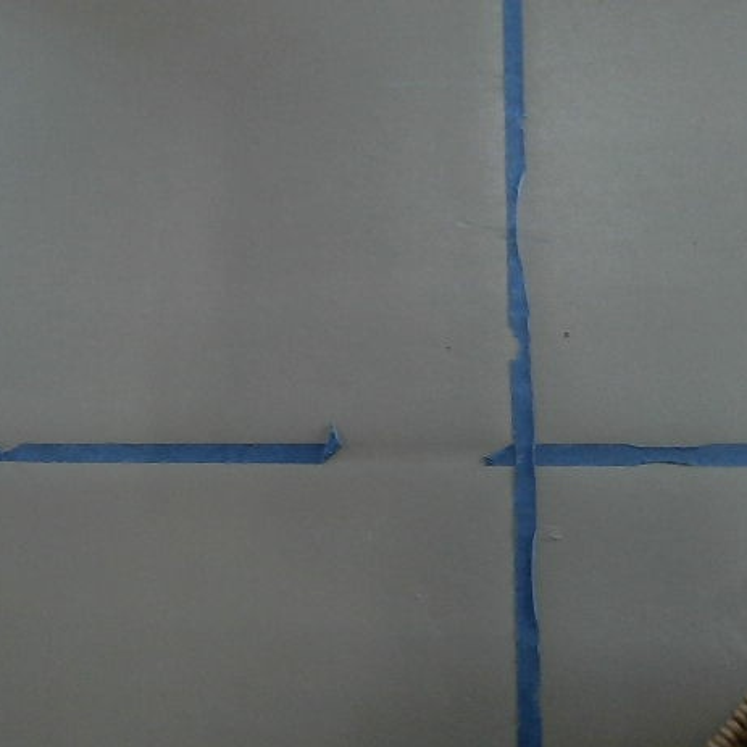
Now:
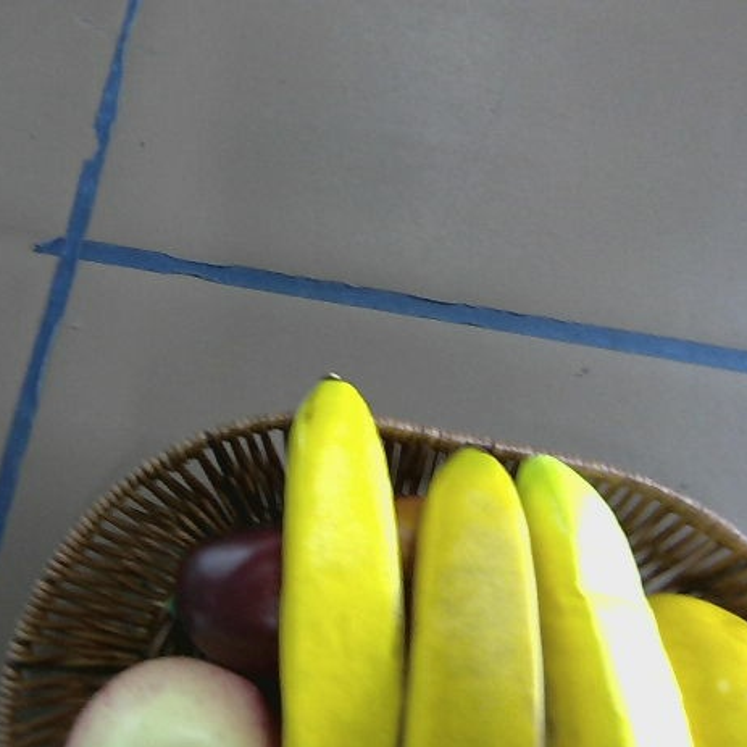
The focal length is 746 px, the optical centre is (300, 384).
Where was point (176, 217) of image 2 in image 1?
[627, 403]
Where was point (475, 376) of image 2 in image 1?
out of view
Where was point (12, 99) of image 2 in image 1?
[416, 314]
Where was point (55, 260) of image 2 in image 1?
[511, 471]
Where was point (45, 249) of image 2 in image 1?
[497, 461]
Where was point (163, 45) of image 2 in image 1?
[557, 232]
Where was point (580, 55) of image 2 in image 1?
out of view
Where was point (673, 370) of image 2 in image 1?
out of view
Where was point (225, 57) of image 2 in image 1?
[625, 230]
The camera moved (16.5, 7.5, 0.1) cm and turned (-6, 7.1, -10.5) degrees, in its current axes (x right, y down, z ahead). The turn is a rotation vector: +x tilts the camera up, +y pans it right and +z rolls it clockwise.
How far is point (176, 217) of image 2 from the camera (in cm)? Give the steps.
In image 1: (627, 403)
Lens distortion: small
With the camera's turn undone = (627, 403) rotated by (6, -7.1, 10.5) degrees = (521, 374)
Shift in x = 521 - 176 = 345 px
Pixels from centre = 521 - 300 = 221 px
Depth = (focal length * move right - pixels from centre * move ahead) / shift = (746 * 16.5 - 221 * 0.1) / 345 = (12309 - 22.1) / 345 = 12286.9 / 345 = 35.6 cm
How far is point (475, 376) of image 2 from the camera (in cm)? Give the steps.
In image 1: out of view, so can't triangulate
Depth by eye: about 33.6 cm
